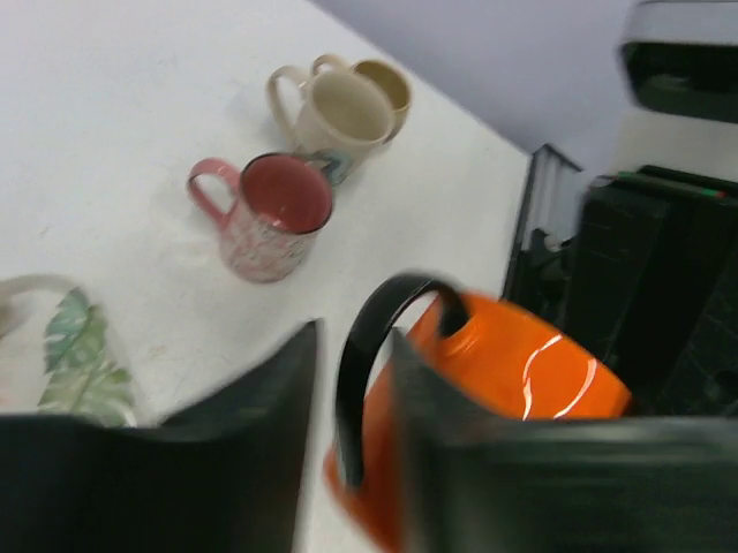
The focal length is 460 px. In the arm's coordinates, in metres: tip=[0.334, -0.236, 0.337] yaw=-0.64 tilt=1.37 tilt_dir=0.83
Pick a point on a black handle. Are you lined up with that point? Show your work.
Black handle: pixel (354, 368)
Going straight down, the gripper lands at: (351, 333)
Gap right in the picture ≈ -0.005 m
Gap up in the picture ≈ -0.016 m
Picture right, in the arm's axes = (cos(yaw), sin(yaw)) = (cos(-0.64), sin(-0.64)) = (0.802, -0.597)
Picture up, in the arm's axes = (-sin(yaw), cos(yaw)) = (0.597, 0.802)
Move = gap right × picture right + gap up × picture up = -0.005 × (0.802, -0.597) + (-0.016) × (0.597, 0.802) = (-0.014, -0.010) m
Target = tip + move = (0.334, -0.236) + (-0.014, -0.010) = (0.320, -0.246) m
Length of the move = √((-0.014)² + (-0.010)²) = 0.017 m
Lined up (within 0.02 m)? 0.017 < 0.02, so yes
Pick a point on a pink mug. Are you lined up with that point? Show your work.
Pink mug: pixel (275, 229)
Going straight down, the gripper lands at: (351, 333)
Gap right in the picture ≈ 0.011 m (as if seen from straight overhead; perspective puts the point's pixel left of the landing spot)
Gap up in the picture ≈ 0.161 m
Picture right, in the arm's axes = (cos(yaw), sin(yaw)) = (cos(-0.64), sin(-0.64)) = (0.802, -0.597)
Picture up, in the arm's axes = (-sin(yaw), cos(yaw)) = (0.597, 0.802)
Move = gap right × picture right + gap up × picture up = 0.011 × (0.802, -0.597) + 0.161 × (0.597, 0.802) = (0.105, 0.123) m
Target = tip + move = (0.334, -0.236) + (0.105, 0.123) = (0.439, -0.113) m
Length of the move = √(0.105² + 0.123²) = 0.162 m
Lined up (within 0.02 m)? 0.162 ≥ 0.02, so no
